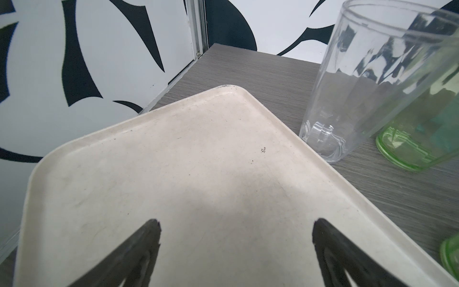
Q1. How far from the tips of my gripper is the tall translucent green plastic tumbler at (413, 146)?
A1. 8.9 in

Q2. Left or right: where is the beige tray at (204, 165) relative to the jaws?
A2. left

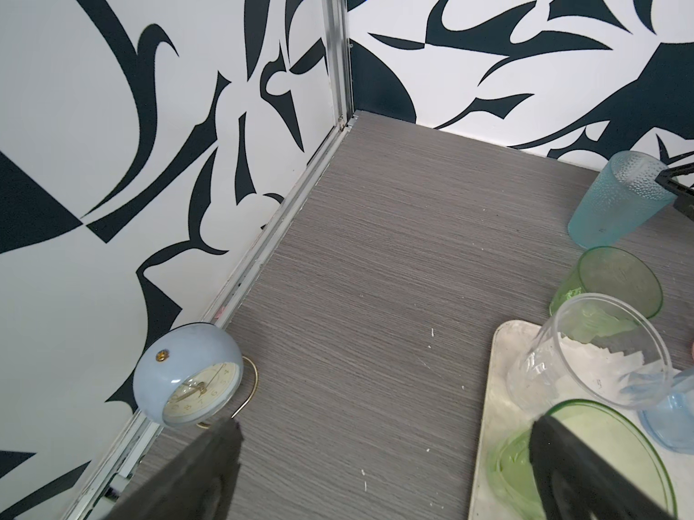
Q3. How far from the tips of my gripper is the small clock?
A3. 9.4 in

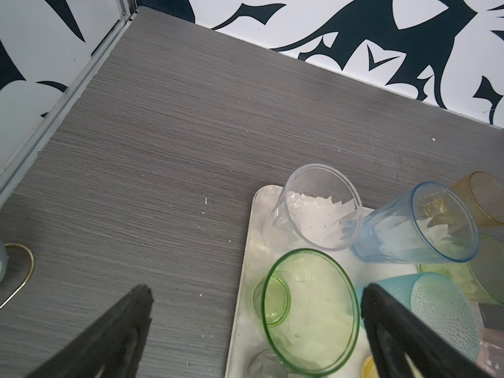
Q4. How far from the tips of my gripper is the tray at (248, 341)?
A4. 8.8 in

